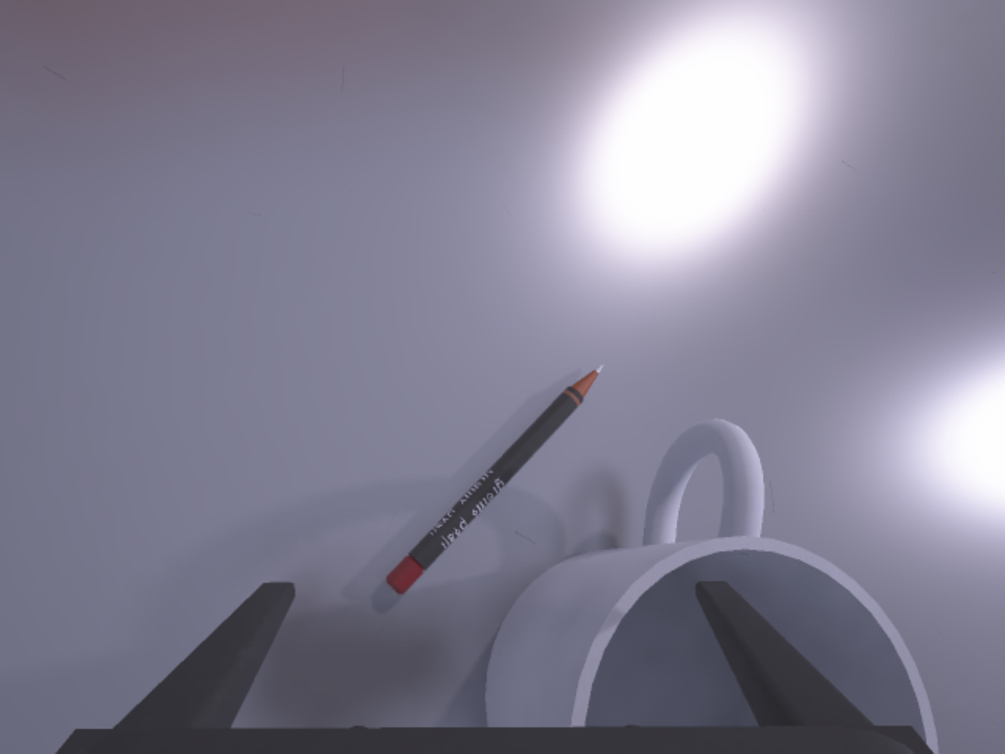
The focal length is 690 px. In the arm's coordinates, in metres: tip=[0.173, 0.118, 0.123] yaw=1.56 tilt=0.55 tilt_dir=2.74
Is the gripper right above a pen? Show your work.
Pen: pixel (489, 486)
Going straight down, the gripper lands at: (440, 585)
Gap right in the image: about 0.014 m
Gap up in the image: about 0.030 m
Image right, in the arm's axes = (cos(yaw), sin(yaw)) = (cos(1.56), sin(1.56)) = (0.011, 1.000)
Image up, in the arm's axes = (-sin(yaw), cos(yaw)) = (-1.000, 0.011)
Move = gap right * image right + gap up * image up = 0.014 * (0.011, 1.000) + 0.030 * (-1.000, 0.011) = (-0.030, 0.014) m
New position = tip + move = (0.173, 0.118) + (-0.030, 0.014) = (0.143, 0.132) m
Length of the move = sqrt((-0.030)^2 + 0.014^2) = 0.033 m
Lined up (within 0.02 m)? 0.033 >= 0.02, so no
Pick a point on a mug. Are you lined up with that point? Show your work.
Mug: pixel (671, 629)
Going straight down, the gripper lands at: (440, 585)
Gap right in the image: about 0.077 m
Gap up in the image: about -0.014 m
Image right, in the arm's axes = (cos(yaw), sin(yaw)) = (cos(1.56), sin(1.56)) = (0.011, 1.000)
Image up, in the arm's axes = (-sin(yaw), cos(yaw)) = (-1.000, 0.011)
Move = gap right * image right + gap up * image up = 0.077 * (0.011, 1.000) + (-0.014) * (-1.000, 0.011) = (0.015, 0.077) m
New position = tip + move = (0.173, 0.118) + (0.015, 0.077) = (0.188, 0.195) m
Length of the move = sqrt(0.015^2 + 0.077^2) = 0.078 m
Lined up (within 0.02 m)? 0.078 >= 0.02, so no
